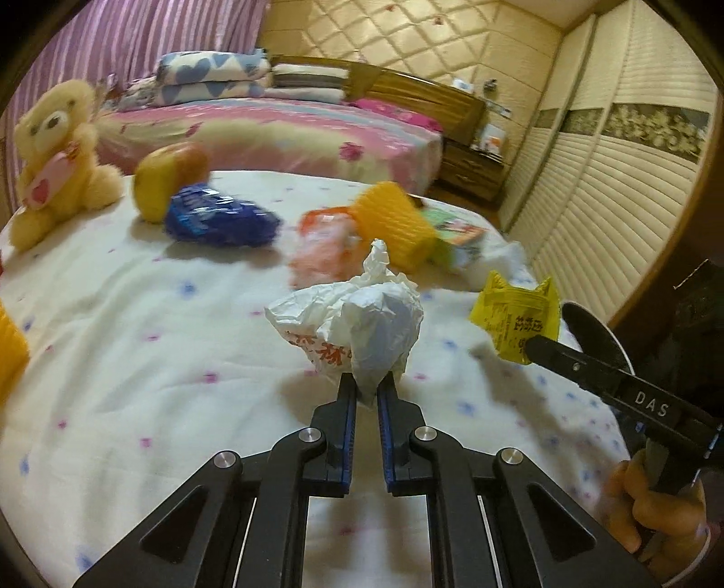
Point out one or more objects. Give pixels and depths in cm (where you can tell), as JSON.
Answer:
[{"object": "dotted white quilt", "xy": [135, 344], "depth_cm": 13.0}, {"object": "teddy bear", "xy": [54, 158]}, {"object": "crumpled white wrapper", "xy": [357, 326], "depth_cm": 9.1}]

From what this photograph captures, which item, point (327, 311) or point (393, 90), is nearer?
point (327, 311)

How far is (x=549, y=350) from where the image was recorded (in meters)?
0.14

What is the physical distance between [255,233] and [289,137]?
0.57m

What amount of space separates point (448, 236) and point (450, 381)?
131 millimetres

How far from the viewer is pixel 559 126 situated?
1225mm

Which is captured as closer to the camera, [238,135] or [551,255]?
[238,135]

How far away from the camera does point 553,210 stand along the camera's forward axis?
113.4 cm

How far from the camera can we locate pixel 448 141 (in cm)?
193.6

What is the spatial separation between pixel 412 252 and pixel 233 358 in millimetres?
153

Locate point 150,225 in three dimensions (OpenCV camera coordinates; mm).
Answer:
(-220, -87, 212)

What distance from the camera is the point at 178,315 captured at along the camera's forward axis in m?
0.16

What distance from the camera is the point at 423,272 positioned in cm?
25.8

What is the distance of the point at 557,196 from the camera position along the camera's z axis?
112.7 centimetres

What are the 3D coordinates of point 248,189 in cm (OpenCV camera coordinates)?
(-14.8, -15.2, 30.6)

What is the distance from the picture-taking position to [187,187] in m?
0.18

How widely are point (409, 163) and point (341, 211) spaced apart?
2.183 feet
